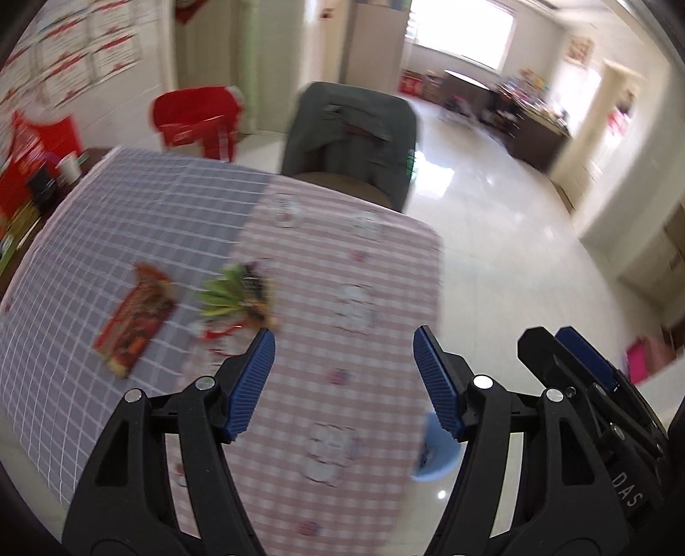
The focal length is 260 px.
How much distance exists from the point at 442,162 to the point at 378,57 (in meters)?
1.769

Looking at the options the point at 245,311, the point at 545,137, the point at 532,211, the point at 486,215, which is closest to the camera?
the point at 245,311

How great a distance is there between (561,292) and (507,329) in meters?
0.745

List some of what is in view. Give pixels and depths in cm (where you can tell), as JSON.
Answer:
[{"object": "pink-checked cloth", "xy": [343, 419], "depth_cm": 27.9}, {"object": "red snack wrapper", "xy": [136, 317], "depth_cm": 29.5}, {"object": "blue trash bin", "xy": [437, 460], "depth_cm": 67.6}, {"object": "paper cup", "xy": [69, 166]}, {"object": "grey jacket", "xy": [351, 137], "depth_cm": 98.8}]

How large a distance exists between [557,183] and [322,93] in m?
3.597

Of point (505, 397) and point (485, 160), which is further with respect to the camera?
point (485, 160)

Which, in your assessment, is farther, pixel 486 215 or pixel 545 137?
pixel 545 137

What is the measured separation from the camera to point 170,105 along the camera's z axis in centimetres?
76.7

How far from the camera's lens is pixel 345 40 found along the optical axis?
2459 mm

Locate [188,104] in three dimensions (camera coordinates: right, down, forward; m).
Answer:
(-0.625, -0.640, 0.785)

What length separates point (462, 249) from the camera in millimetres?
1530

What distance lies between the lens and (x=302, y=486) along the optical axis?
219 millimetres

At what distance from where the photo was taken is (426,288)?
0.413 meters

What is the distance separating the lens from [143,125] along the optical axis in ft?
3.108

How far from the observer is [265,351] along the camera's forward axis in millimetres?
105

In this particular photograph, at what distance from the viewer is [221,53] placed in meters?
1.440

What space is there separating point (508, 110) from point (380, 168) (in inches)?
136.09

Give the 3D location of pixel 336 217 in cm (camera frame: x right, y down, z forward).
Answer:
(-1.3, -8.5, 48.2)
